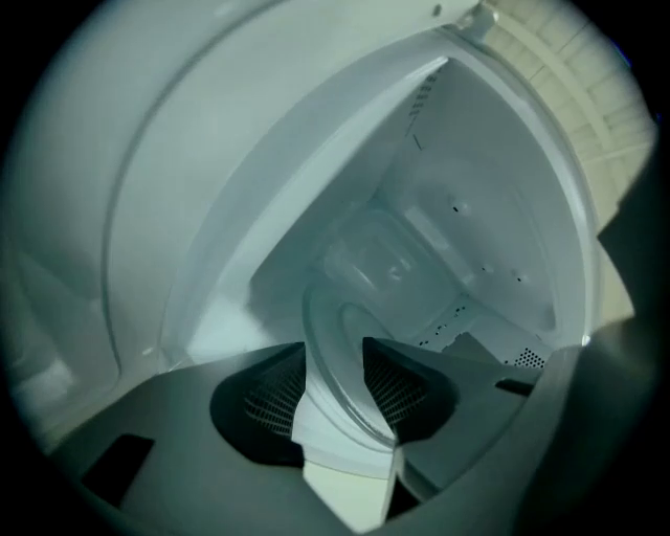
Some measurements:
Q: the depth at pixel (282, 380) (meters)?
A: Approximately 0.069m.
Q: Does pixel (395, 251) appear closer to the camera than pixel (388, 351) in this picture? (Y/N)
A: N.
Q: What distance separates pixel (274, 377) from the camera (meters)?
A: Approximately 0.063m.
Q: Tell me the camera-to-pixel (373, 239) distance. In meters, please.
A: Approximately 0.268m.
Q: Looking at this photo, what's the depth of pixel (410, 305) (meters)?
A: Approximately 0.280m.
